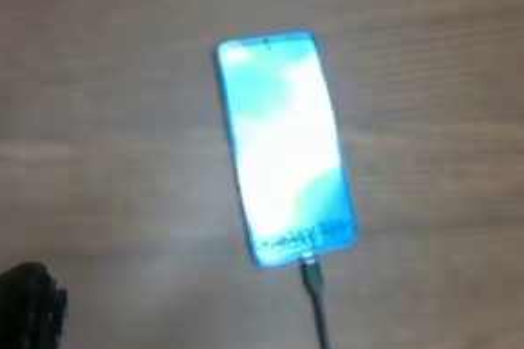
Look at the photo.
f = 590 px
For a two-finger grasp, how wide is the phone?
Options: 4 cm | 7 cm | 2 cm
7 cm
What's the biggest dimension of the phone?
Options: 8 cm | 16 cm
16 cm
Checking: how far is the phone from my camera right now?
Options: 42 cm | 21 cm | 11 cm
42 cm
